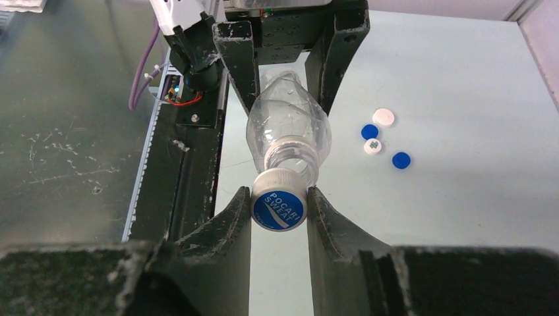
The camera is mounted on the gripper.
**quick depth q: does the blue cap at pixel <401, 159> need to go farther from the cam or closer to the cam to get to the bottle?**
Closer.

**If the robot picked up the bottle, which horizontal direction would it need to carry it to reach the blue cap at pixel <401, 159>?**
Right.

**Is the bottle less than 30 mm in width? (Y/N)**
N.

